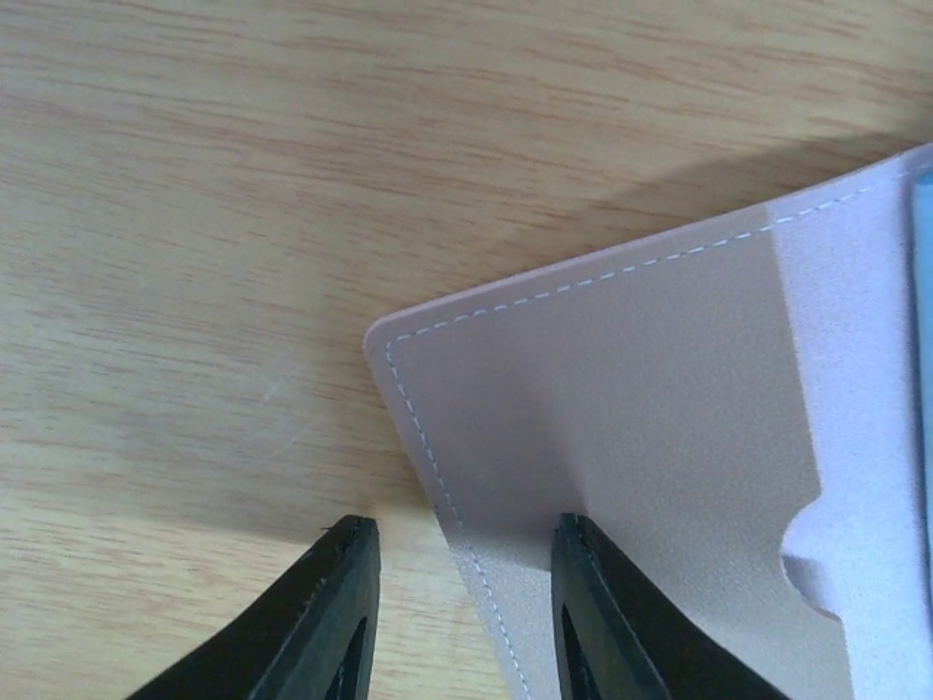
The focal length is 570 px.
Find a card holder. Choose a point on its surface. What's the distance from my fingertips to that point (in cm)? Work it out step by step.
Where the fingertips would meet: pixel (465, 547), depth: about 9.5 cm
Card holder: pixel (672, 385), depth: about 8.8 cm
Forward = object depth - fingertip depth = 8.8 - 9.5 = -0.7 cm
Right of the fingertips: about 3.2 cm
Down from the fingertips: about -2.8 cm
Straight-line distance = sqrt(forward^2 + right^2 + down^2) = sqrt((-0.7)^2 + 3.2^2 + (-2.8)^2) = 4.3 cm
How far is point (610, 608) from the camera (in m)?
0.067
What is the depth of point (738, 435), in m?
0.091
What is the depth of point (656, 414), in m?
0.090
